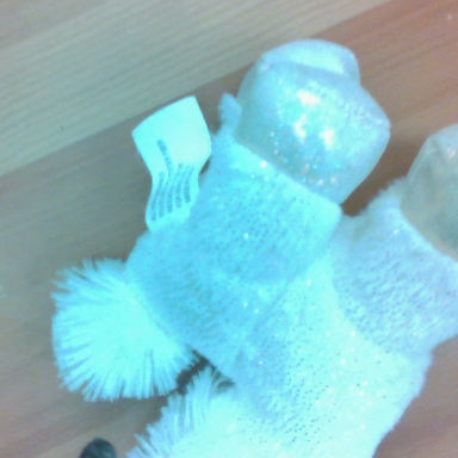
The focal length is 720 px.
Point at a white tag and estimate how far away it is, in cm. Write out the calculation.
Position in the image: (173, 142)
Edges: (166, 106), (184, 219)
Apparent size = sqrt((184 - 166)**2 + (219 - 106)**2) = 114 px
Actual size ~ 4.0 cm
Distance from the camera = focal length * actual size / apparent size = 720 * 4.0 / 114 = 25.3 cm
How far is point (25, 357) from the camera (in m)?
0.28
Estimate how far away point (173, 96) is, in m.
0.28
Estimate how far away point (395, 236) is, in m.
0.21
